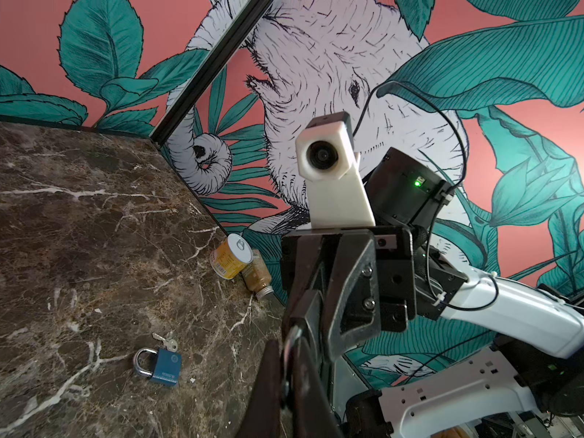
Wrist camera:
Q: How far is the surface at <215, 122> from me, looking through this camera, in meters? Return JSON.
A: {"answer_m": 0.697}
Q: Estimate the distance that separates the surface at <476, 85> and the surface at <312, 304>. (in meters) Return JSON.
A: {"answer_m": 0.667}
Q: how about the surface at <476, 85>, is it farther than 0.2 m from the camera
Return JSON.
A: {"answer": true}
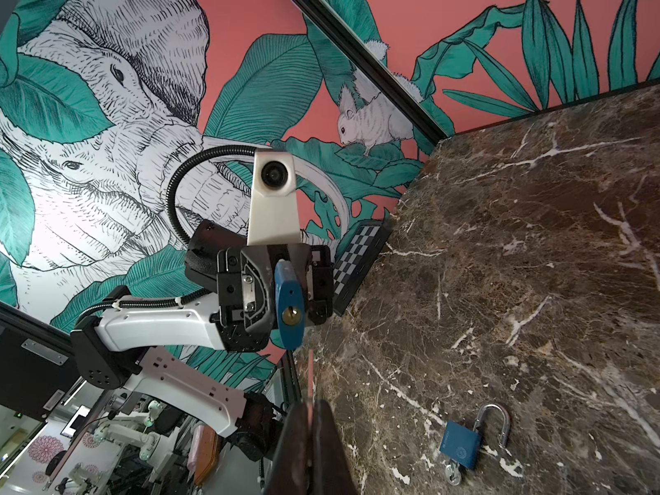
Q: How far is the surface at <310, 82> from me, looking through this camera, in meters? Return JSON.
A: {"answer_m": 0.737}
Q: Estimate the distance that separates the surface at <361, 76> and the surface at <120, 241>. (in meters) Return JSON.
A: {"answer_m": 0.754}
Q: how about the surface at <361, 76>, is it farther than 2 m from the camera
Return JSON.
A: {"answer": false}
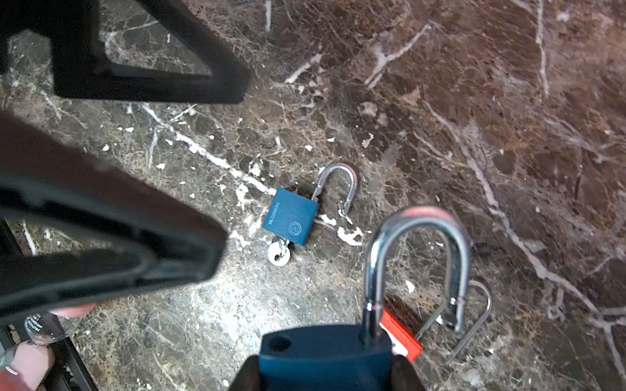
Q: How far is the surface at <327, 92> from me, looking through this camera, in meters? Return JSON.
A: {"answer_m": 0.267}
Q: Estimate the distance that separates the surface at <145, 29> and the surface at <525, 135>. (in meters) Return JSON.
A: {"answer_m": 0.371}
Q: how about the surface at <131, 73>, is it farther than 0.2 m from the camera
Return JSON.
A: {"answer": false}
